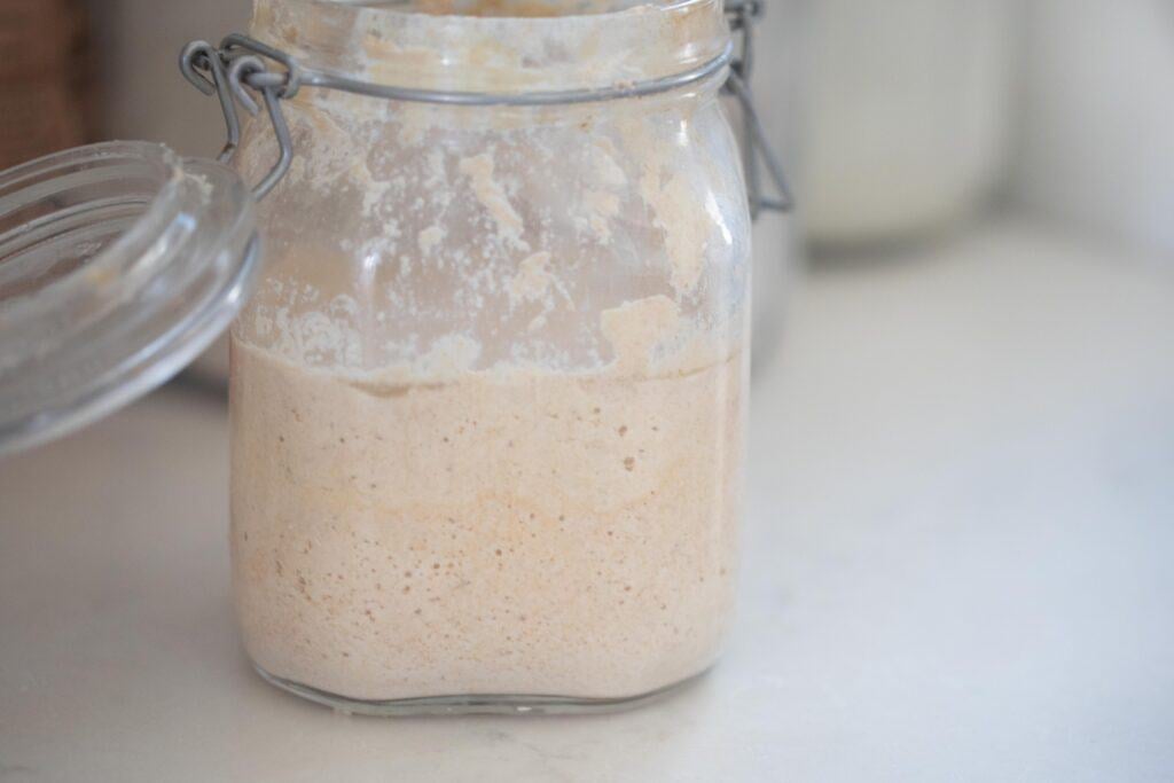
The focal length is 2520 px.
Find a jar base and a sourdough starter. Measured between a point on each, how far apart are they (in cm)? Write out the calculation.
Jar base: pixel (475, 702), depth ~ 51.3 cm
Sourdough starter: pixel (485, 526), depth ~ 49.2 cm
Gap in the image plane ~ 3.7 cm
Depth gap = 51.3 - 49.2 = 2.1 cm
Straight-line distance = sqrt(gap in the image plane**2 + depth gap**2) = sqrt(3.7**2 + 2.1**2) = 4.3 cm
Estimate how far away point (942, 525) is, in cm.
61.3
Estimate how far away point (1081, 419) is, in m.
0.680
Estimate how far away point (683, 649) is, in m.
0.517
